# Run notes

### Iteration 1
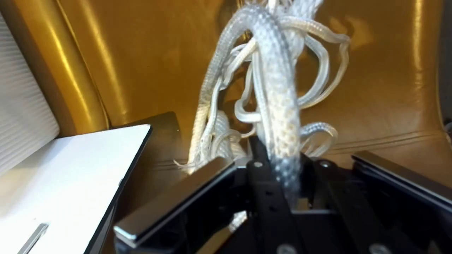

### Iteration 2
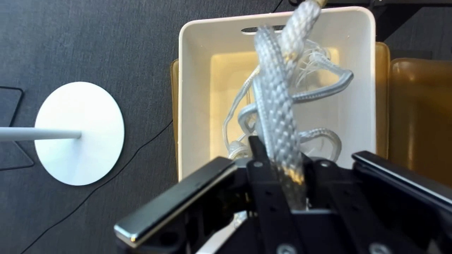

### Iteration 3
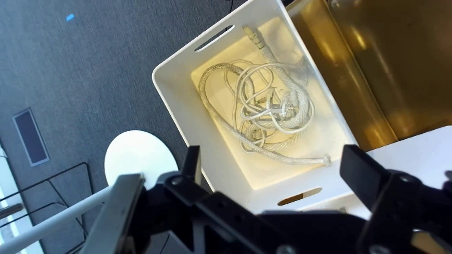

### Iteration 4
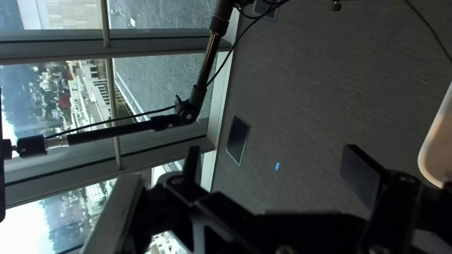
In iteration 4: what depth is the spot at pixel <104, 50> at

Around 1.590 m.

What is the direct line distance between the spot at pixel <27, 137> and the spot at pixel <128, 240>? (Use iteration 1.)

Roughly 0.337 m.

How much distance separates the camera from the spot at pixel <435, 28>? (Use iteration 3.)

I'd estimate 0.494 m.

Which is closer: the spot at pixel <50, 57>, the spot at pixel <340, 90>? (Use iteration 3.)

The spot at pixel <340, 90> sits closer.

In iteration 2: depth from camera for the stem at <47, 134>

The depth is 1.266 m.

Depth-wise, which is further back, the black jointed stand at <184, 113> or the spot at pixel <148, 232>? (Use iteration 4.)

The black jointed stand at <184, 113> is further.

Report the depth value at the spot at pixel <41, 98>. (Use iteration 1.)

Its depth is about 0.362 m.

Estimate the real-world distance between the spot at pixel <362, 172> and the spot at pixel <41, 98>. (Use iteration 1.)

Straight line: 0.405 m.

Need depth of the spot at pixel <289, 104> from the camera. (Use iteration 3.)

It's 0.589 m away.

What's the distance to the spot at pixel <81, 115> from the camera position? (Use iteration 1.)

0.368 m from the camera.

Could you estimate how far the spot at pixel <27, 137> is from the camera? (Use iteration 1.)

0.331 m.

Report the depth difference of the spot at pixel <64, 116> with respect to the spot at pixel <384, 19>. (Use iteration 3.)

By about 1.405 m.

